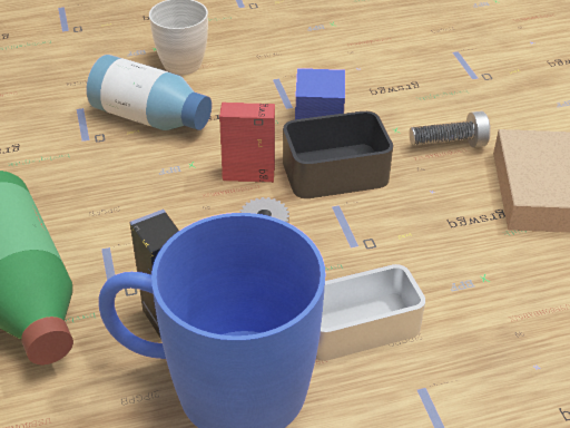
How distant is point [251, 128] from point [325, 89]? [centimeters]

approx. 9.6 centimetres

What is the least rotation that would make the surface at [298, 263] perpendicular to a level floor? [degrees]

approx. 1 deg

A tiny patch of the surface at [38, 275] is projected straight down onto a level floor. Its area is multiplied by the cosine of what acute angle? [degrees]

approx. 34 deg

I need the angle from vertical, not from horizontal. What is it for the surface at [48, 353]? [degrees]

approx. 0 deg

